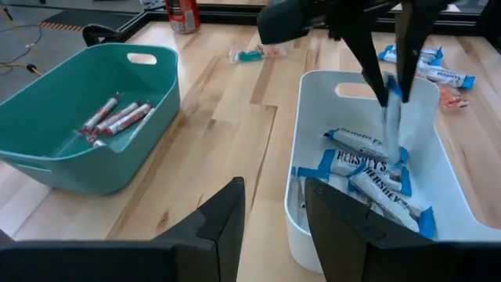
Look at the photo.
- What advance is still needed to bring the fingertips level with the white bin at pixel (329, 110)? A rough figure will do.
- approximately 21 cm
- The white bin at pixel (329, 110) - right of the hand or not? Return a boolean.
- true
